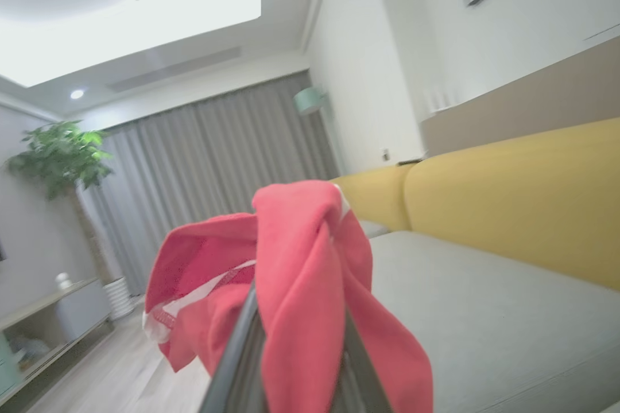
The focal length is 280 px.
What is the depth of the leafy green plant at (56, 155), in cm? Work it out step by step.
Actual size ≈ 61.0 cm
Edge pixels: (47, 125), (67, 190)
Apparent size = √((67 - 47)² + (190 - 125)²) = 68 px
Distance = focal length × actual size / apparent size = 280 × 61.0 / 68 = 251.2 cm
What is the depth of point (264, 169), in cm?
350.7
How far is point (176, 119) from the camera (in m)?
3.353
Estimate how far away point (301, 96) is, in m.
2.980
